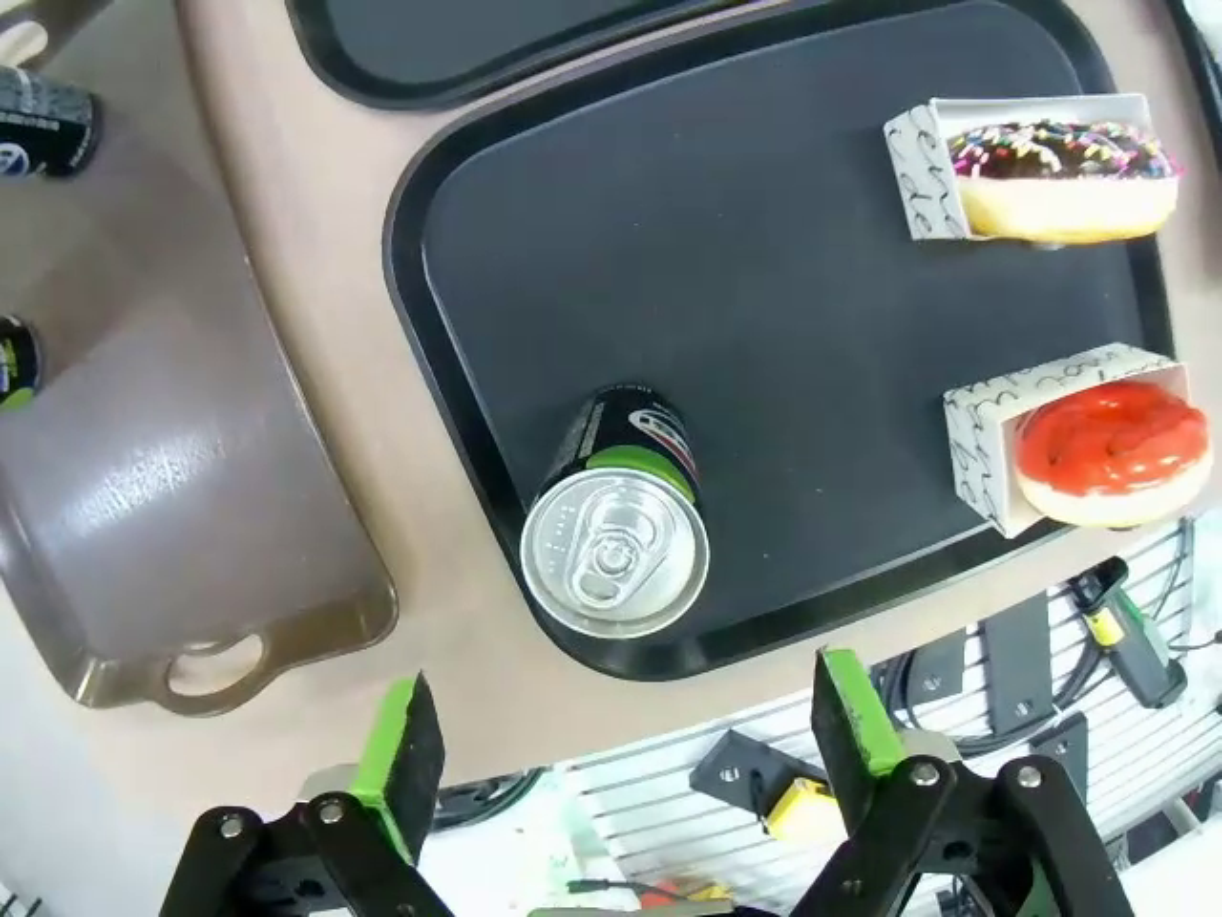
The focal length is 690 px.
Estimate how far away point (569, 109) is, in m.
0.251
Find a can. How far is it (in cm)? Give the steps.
Pixel: (613, 533)
Opposite edges: (531, 511), (699, 511)
Size in pixels = 699 − 531 = 168 px
Physical size ≈ 4.6 cm
Depth = focal length × physical size ÷ size in pixels = 690 × 4.6 ÷ 168 = 18.9 cm
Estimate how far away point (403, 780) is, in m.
0.108
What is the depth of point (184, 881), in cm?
7.2
